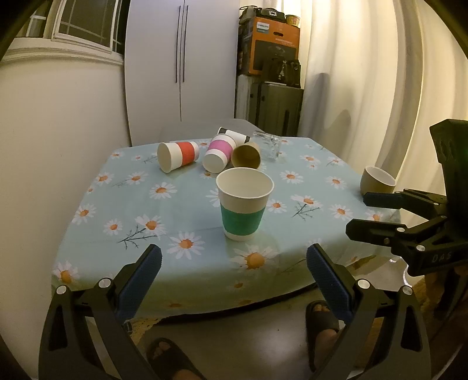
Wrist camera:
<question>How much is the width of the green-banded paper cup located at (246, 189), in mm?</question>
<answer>The green-banded paper cup located at (246, 189): about 62 millimetres.</answer>
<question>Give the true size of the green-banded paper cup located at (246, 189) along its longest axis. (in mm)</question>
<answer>About 104 millimetres, I think.</answer>
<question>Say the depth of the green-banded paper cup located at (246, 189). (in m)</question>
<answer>Estimated at 0.263 metres.</answer>
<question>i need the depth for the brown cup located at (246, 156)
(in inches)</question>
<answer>Somewhere near 17.1 inches.</answer>
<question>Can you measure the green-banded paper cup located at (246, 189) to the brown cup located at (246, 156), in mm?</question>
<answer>~192 millimetres</answer>
